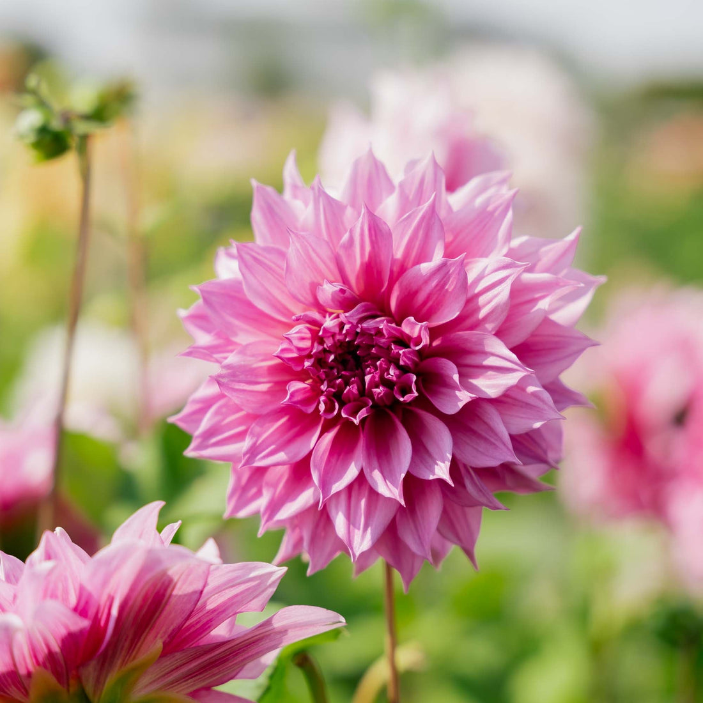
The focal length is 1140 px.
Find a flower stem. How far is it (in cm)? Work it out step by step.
Position in the image: (72, 321)
Opposite edges: (47, 526), (89, 139)
Apparent span = √((89 - 47)² + (526 - 139)²) = 389 px
Physical span ≈ 14.7 cm
Distance from the camera = focal length × physical span / apparent span = 1140 × 14.7 / 389 = 43.1 cm
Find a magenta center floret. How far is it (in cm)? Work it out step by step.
Position in the image: (353, 361)
Opposite edges: (279, 357), (427, 343)
Apparent span = √((427 - 279)² + (357 - 343)²) = 149 px
Physical span ≈ 5.1 cm
Distance from the camera = focal length × physical span / apparent span = 1140 × 5.1 / 149 = 39.0 cm
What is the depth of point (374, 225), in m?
0.369
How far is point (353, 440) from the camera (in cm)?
38.6
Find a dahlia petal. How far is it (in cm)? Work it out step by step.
Position in the image: (236, 652)
Opposite edges: (134, 691), (337, 613)
Apparent span = √((337 - 134)² + (691 - 613)²) = 217 px
Physical span ≈ 6.5 cm
Distance from the camera = focal length × physical span / apparent span = 1140 × 6.5 / 217 = 34.1 cm
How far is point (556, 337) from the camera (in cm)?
38.1
